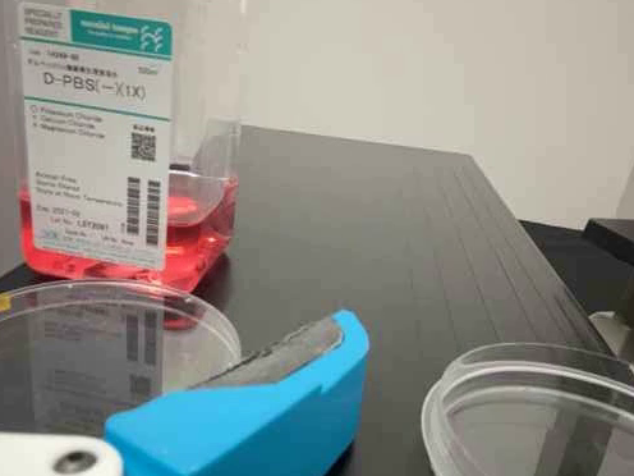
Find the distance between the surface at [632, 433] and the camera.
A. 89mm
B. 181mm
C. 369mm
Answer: B. 181mm
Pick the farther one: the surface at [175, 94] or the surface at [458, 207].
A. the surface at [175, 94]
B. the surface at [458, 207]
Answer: B. the surface at [458, 207]
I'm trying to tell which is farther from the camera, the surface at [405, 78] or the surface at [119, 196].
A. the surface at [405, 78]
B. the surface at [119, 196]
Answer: A. the surface at [405, 78]
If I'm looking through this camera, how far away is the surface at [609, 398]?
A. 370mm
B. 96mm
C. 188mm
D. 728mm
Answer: C. 188mm
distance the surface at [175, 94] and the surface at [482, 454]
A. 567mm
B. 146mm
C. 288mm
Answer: B. 146mm
